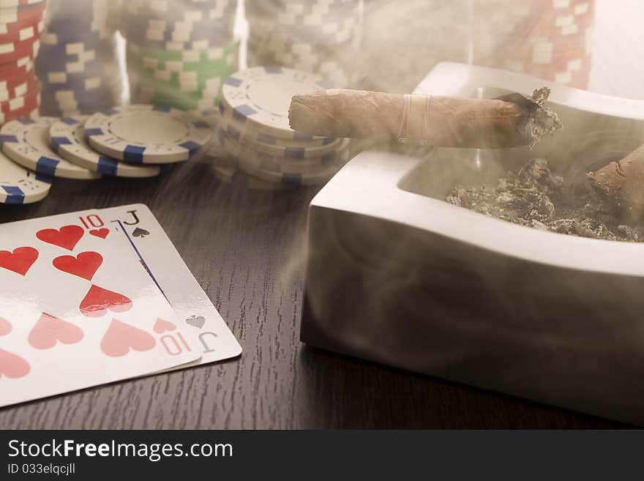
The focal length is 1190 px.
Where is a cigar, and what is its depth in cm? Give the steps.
Position in the image: (424, 118)
Edges: (288, 113), (560, 122)
Size in the image = √((560 - 288)² + (122 - 113)²) = 272 px
Real size ≈ 7.5 cm
Depth = focal length × real size / size in the image = 1190 × 7.5 / 272 = 32.8 cm
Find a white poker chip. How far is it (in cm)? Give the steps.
Position in the image: (148, 134)
Edges: (85, 131), (211, 135)
Size in the image = √((211 - 85)² + (135 - 131)²) = 126 px
Real size ≈ 4.2 cm
Depth = focal length × real size / size in the image = 1190 × 4.2 / 126 = 39.7 cm
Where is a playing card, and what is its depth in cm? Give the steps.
Position in the image: (175, 282)
Edges: (124, 206), (227, 358)
Size in the image = √((227 - 124)² + (358 - 206)²) = 184 px
Real size ≈ 5.2 cm
Depth = focal length × real size / size in the image = 1190 × 5.2 / 184 = 33.6 cm
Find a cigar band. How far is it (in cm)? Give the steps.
Position in the image: (415, 119)
Edges: (413, 140), (417, 95)
Size in the image = √((417 - 413)² + (140 - 95)²) = 45 px
Real size ≈ 1.2 cm
Depth = focal length × real size / size in the image = 1190 × 1.2 / 45 = 31.7 cm
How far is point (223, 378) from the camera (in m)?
0.31
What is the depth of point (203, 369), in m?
0.31
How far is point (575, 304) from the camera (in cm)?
28.1
